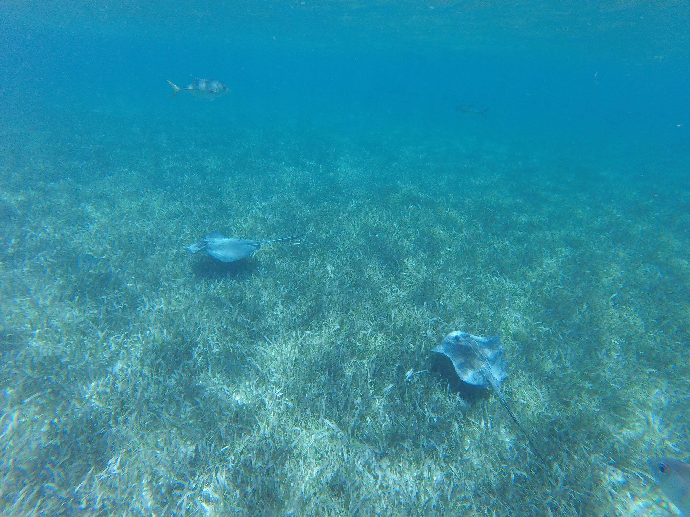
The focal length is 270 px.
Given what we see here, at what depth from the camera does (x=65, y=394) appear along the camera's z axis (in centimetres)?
351

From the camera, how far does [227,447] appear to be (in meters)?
3.01

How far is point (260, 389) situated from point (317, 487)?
1358 millimetres

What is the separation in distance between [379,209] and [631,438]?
27.0ft

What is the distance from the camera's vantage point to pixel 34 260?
6.21 metres

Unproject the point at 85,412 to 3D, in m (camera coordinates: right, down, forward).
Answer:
(-3.09, 1.84, 3.25)

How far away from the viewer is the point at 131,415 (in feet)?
11.0

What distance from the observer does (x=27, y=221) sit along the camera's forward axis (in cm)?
777

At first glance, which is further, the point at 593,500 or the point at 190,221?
the point at 190,221

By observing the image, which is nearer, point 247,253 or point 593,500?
point 593,500

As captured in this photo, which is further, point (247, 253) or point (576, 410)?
point (247, 253)

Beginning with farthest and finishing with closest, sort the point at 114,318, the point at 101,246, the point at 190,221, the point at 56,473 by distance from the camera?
the point at 190,221
the point at 101,246
the point at 114,318
the point at 56,473

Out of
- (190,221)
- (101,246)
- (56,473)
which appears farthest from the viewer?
(190,221)

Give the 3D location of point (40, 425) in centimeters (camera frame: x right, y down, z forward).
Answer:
(-351, 192, 314)

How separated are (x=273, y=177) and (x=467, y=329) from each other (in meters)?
10.9

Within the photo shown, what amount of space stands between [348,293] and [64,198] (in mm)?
10529

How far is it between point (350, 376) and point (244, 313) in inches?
95.3

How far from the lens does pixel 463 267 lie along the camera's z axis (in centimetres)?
699

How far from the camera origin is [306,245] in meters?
7.51

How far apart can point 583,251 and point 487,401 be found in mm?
7756

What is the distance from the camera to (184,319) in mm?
4715

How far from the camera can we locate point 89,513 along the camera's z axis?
8.52 ft

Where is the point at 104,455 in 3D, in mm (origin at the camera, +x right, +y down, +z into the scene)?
(-2647, 2175, 3002)
